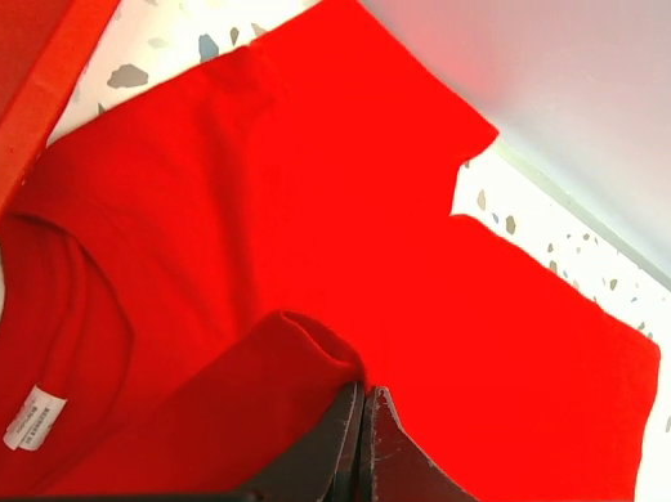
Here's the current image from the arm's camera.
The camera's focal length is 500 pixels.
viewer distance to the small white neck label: 231 mm.
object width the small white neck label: 15 mm.
